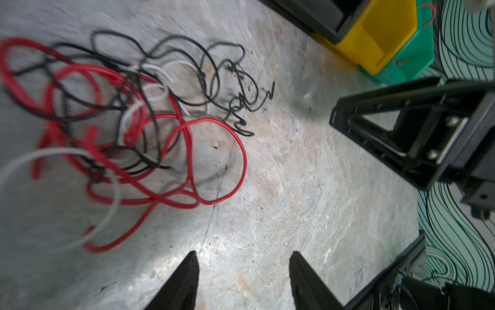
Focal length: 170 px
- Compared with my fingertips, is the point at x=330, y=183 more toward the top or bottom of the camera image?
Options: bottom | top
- top
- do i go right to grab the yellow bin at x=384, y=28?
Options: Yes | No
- Yes
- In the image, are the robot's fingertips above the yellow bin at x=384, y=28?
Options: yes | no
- no
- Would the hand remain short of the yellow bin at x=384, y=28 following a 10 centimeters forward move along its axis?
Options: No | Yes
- Yes
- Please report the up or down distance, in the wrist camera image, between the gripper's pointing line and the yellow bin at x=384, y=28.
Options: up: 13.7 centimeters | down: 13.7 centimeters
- up: 13.7 centimeters
